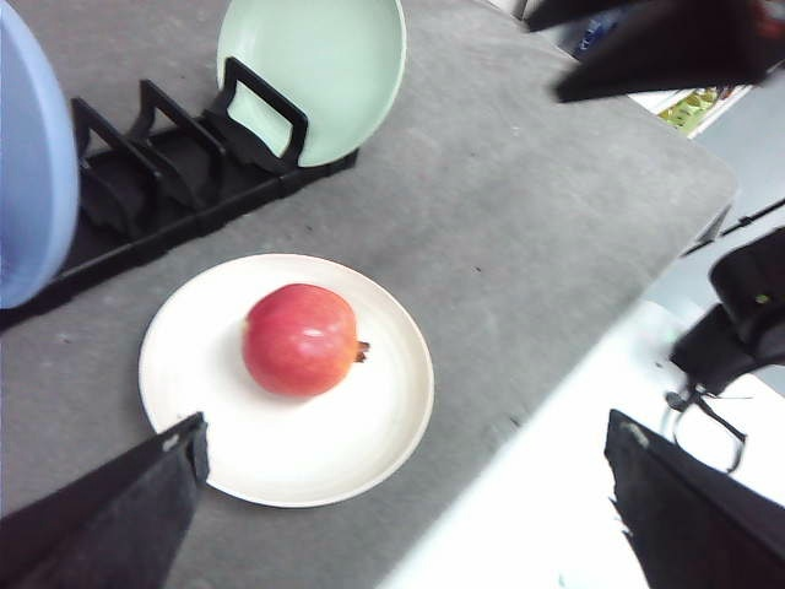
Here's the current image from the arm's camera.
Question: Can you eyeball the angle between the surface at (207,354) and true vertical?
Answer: 82°

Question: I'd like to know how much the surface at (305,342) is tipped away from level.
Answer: 27°

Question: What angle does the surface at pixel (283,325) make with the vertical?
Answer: 71°

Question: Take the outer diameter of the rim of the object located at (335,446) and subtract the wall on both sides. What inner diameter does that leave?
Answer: 19.2 cm

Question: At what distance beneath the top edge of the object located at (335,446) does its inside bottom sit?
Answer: 2.0 cm

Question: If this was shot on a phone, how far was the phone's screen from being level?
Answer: 42°

